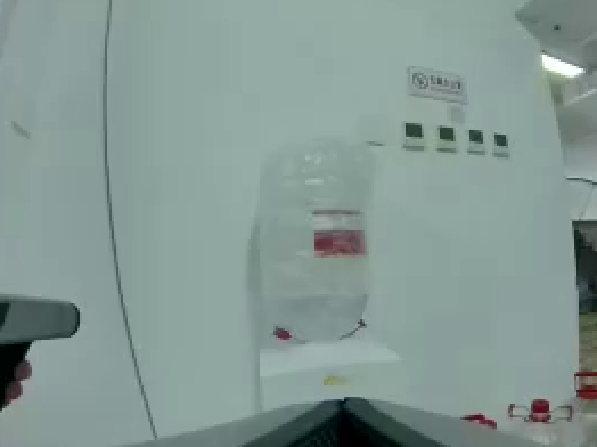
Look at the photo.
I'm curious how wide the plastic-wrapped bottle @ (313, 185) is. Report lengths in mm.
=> 237
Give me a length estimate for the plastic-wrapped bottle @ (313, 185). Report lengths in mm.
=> 437
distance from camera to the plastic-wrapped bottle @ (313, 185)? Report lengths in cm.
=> 72.0
